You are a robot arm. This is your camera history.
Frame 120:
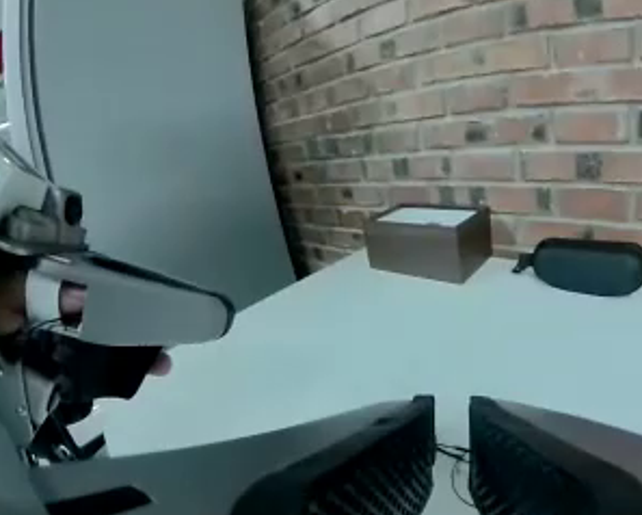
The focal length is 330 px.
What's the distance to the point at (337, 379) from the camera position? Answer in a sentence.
I'd estimate 37.1 cm.
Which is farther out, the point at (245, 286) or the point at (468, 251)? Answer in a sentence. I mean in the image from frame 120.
That would be the point at (245, 286).
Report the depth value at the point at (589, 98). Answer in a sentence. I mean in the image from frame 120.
It's roughly 31.1 cm from the lens.
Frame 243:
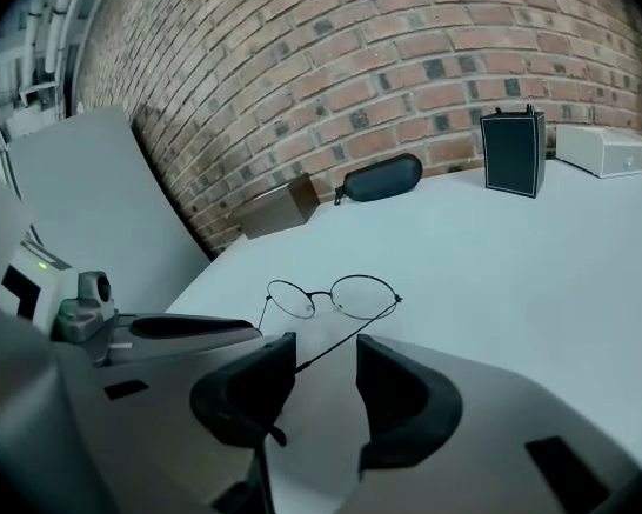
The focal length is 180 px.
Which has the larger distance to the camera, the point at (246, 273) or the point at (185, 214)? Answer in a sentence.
It's the point at (185, 214).
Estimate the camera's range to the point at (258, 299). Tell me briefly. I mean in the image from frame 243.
Somewhere near 25.4 cm.
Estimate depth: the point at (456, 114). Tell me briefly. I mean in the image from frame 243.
25.3 cm, roughly.
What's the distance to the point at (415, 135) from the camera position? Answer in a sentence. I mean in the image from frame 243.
It's 31.4 cm away.
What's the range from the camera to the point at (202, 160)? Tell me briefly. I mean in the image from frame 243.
50.0 cm.
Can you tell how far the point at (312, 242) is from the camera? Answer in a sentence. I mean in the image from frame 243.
I'd estimate 32.2 cm.
